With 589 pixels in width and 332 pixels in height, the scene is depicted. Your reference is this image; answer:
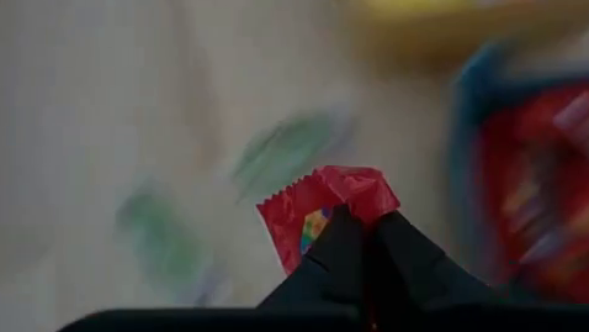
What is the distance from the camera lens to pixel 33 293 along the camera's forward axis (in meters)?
0.193

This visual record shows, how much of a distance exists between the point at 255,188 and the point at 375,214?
0.339ft

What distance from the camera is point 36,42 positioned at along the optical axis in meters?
0.239

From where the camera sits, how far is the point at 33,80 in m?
0.231

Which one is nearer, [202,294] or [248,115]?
[202,294]

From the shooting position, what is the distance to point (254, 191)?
192 mm

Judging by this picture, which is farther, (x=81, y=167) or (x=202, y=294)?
(x=81, y=167)

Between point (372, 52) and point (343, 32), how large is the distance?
2.3cm

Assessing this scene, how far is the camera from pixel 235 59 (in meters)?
0.218

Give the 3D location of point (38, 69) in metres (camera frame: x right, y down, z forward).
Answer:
(-0.145, -0.055, 0.233)

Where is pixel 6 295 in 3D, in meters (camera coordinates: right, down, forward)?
(-0.134, 0.060, 0.194)

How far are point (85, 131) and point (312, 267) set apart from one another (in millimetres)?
188

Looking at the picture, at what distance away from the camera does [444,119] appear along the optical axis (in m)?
0.192

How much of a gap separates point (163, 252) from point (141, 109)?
3.04 inches

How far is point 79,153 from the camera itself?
213 mm

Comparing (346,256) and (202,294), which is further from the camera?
(202,294)

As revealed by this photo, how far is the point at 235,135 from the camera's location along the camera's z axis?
0.204m
